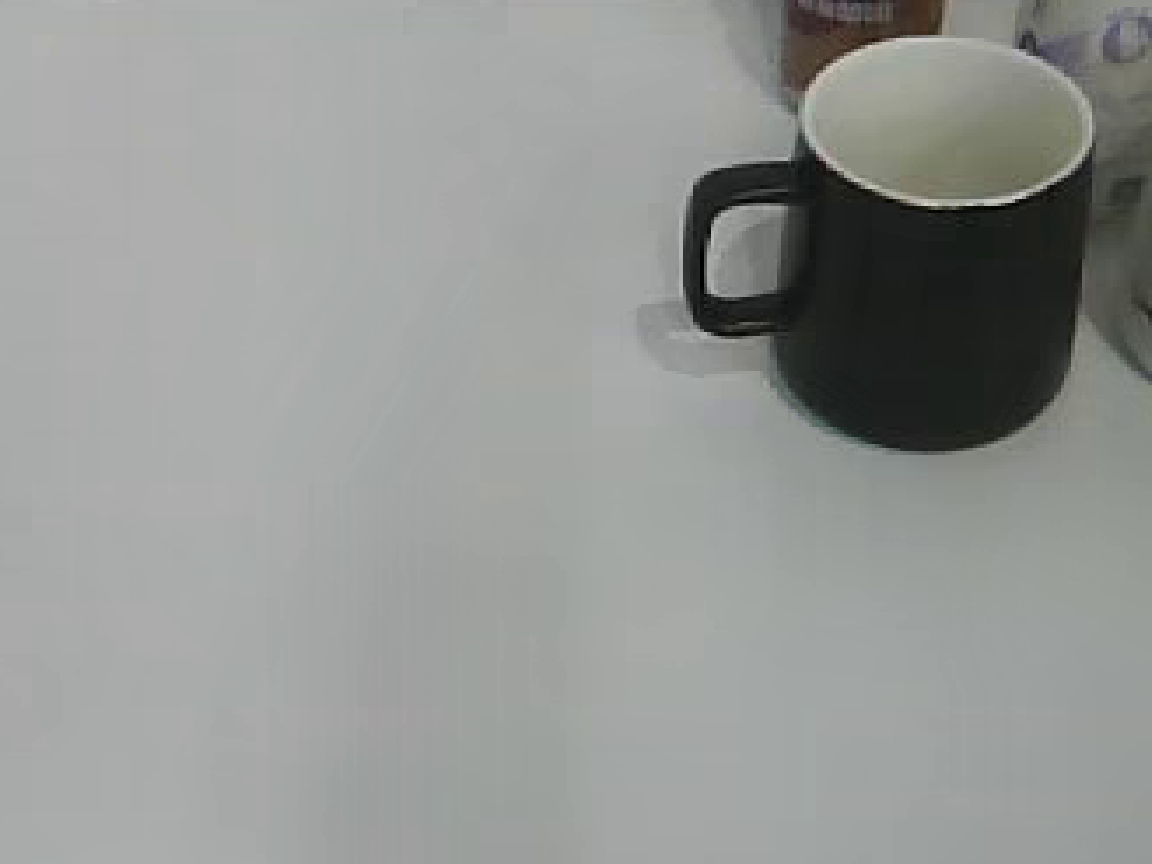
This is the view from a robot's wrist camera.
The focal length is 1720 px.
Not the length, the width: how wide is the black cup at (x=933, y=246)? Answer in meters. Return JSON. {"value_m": 0.108}
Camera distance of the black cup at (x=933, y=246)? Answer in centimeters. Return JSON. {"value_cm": 43.7}
